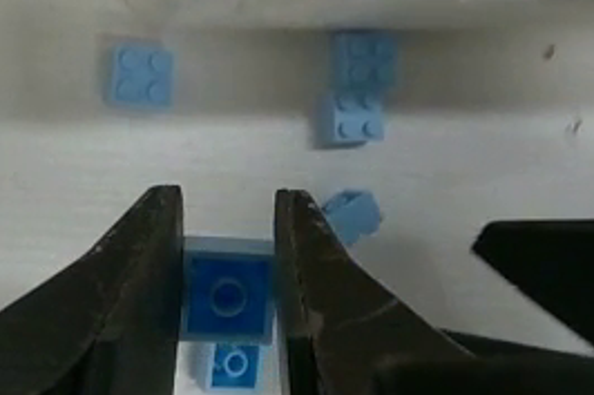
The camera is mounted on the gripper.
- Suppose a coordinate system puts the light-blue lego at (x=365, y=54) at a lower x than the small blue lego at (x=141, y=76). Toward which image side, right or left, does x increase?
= left
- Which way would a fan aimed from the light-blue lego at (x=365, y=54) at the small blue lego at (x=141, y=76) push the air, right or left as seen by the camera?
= left
